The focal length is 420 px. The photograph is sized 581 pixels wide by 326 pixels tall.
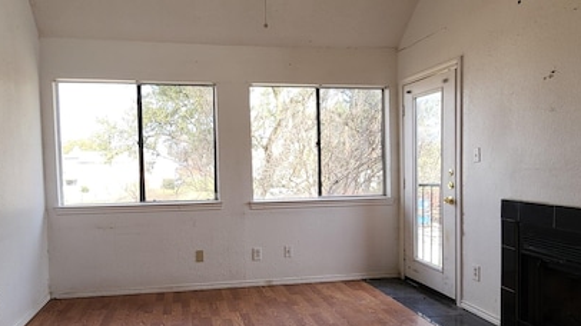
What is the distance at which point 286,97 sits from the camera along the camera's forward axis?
175 inches

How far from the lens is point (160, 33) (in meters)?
3.99

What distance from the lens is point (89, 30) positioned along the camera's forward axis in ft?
12.6

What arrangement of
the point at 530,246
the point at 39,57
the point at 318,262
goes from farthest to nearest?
the point at 318,262, the point at 39,57, the point at 530,246

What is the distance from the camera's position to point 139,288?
4001mm

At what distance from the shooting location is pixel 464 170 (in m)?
3.58

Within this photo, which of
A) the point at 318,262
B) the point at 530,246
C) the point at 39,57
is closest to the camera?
the point at 530,246

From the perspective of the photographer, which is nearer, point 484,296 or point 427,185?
point 484,296

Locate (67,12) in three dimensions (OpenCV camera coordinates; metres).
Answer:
(-1.96, -1.32, 3.65)

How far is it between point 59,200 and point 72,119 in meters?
0.79

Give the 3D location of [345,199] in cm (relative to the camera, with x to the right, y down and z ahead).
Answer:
(57, 39, 450)

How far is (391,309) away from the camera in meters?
3.58

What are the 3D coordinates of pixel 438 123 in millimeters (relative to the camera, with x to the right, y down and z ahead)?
(1337, -353, 3947)

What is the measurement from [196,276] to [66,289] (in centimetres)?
122

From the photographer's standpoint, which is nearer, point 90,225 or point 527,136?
point 527,136

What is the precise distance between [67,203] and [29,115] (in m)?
0.92

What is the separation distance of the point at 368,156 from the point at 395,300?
5.09 ft

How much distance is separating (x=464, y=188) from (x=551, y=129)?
951 mm

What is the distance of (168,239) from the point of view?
13.4 ft

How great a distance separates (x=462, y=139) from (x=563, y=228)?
1.11 m

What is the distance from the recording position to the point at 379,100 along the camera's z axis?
4.69 metres

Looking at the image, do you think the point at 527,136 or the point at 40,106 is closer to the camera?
the point at 527,136

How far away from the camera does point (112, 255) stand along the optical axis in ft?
12.9
